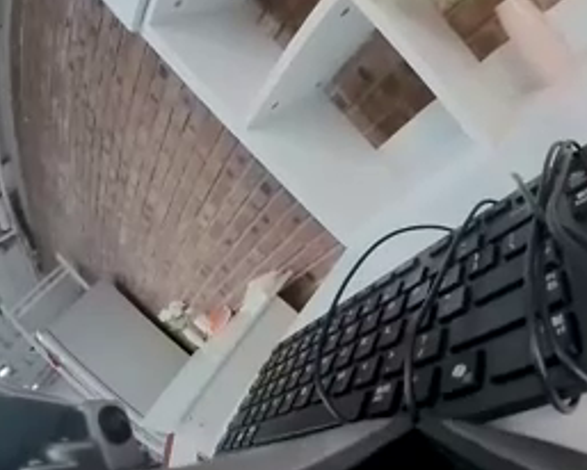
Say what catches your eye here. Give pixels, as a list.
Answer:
- thin black cable (565, 268)

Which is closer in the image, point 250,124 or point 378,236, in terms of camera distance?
point 378,236

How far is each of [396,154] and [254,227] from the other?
652 mm

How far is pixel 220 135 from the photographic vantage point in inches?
41.02

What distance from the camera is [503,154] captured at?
297mm

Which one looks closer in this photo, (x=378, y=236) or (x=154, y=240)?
(x=378, y=236)

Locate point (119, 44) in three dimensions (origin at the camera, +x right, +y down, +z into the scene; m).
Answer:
(-0.587, -0.595, 1.075)

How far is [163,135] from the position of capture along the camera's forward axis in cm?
119.7

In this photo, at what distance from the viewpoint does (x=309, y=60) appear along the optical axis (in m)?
0.462

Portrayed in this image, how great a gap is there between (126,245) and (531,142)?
6.676 ft

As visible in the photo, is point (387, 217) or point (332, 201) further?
point (332, 201)

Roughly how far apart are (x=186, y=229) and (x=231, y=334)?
50.6cm

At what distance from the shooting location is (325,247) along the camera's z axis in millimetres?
1060

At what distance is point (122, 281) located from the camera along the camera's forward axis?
2.386 meters

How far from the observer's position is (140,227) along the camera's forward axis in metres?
1.710

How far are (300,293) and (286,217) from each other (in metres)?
0.334

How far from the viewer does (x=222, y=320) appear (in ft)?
5.384

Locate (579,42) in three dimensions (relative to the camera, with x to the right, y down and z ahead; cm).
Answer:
(38.9, -30.0, 35.3)
